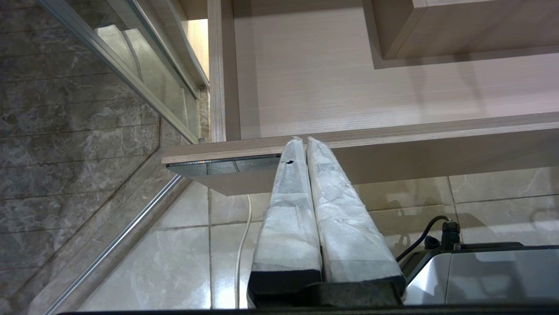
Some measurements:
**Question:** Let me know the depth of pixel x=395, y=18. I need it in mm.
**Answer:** ~409 millimeters

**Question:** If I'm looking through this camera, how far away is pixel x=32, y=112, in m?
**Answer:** ~0.716 meters

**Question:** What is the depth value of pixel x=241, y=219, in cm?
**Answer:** ~66.5 centimeters

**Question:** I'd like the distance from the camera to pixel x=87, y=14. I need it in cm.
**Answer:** ~31.5 centimeters

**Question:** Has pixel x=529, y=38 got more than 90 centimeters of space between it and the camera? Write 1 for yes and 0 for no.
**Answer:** 0

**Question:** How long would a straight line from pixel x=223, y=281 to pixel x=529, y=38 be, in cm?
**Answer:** ~72.0 centimeters

